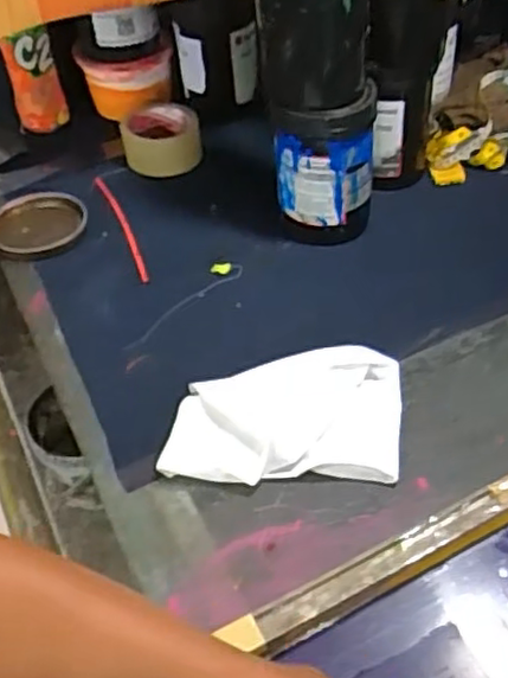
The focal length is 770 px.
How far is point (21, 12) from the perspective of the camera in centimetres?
71.4

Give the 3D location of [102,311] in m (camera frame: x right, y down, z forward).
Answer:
(-0.148, -0.027, 0.791)

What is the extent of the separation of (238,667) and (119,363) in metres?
0.441

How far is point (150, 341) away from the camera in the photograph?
2.492 feet

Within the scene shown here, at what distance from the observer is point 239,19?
0.960 m

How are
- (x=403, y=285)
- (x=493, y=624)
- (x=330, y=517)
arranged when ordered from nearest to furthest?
(x=493, y=624), (x=330, y=517), (x=403, y=285)

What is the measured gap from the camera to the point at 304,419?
67.7cm

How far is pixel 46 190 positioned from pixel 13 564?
67.3 cm

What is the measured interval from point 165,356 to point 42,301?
0.537 feet

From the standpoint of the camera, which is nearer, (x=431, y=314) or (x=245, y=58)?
(x=431, y=314)

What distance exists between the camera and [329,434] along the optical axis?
2.195 feet

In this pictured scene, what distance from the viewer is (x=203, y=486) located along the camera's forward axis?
2.136ft

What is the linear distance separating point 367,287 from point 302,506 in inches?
10.15

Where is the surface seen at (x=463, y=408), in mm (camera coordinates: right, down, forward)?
(190, 63, 678)

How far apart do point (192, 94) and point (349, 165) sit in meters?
0.328

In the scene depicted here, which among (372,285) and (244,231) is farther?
(244,231)

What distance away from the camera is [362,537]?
605 millimetres

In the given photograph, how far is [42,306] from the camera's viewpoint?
32.22 inches

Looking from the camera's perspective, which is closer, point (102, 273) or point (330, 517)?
point (330, 517)

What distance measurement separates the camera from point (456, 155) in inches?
36.34

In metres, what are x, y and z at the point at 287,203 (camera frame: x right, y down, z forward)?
(0.038, -0.148, 0.847)

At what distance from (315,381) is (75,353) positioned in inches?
9.41

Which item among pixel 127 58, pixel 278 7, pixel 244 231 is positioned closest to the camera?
pixel 278 7
